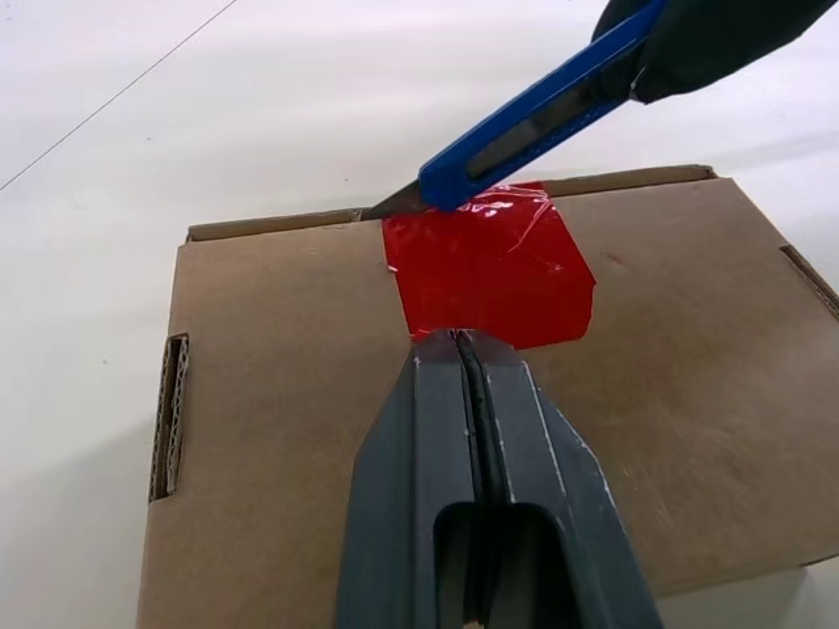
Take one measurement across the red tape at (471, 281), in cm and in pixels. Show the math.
True span ≈ 4.5 cm
Edge pixels: (402, 301), (579, 250)
Apparent span = √((579 − 402)² + (301 − 250)²) = 184 px
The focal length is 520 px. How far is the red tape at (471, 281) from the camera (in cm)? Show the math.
Distance from the camera = focal length × true span ÷ apparent span = 520 × 4.5 ÷ 184 = 12.7 cm
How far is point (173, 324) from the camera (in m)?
0.114
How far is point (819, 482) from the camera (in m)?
0.094
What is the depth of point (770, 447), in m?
0.098
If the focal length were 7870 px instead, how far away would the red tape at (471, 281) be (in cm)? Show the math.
Distance from the camera = focal length × true span ÷ apparent span = 7870 × 4.5 ÷ 184 = 192.5 cm
